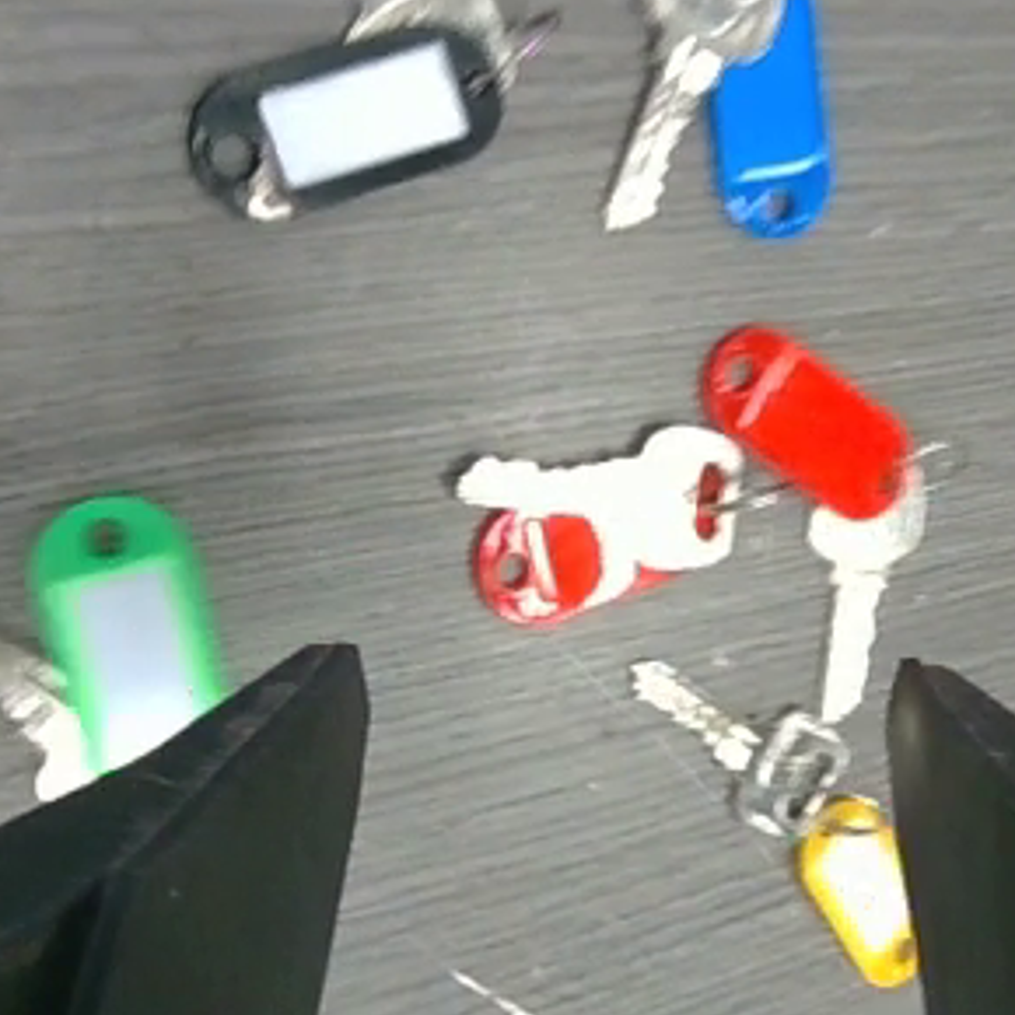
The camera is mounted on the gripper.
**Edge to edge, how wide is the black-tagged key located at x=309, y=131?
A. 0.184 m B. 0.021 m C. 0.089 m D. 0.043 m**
B.

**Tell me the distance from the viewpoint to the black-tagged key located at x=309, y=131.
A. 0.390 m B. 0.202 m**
B.

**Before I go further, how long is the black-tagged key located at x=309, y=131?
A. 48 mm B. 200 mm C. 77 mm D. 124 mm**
A.

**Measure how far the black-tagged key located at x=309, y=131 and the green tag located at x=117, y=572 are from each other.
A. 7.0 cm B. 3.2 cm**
A.

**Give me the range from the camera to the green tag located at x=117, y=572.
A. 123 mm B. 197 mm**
B.

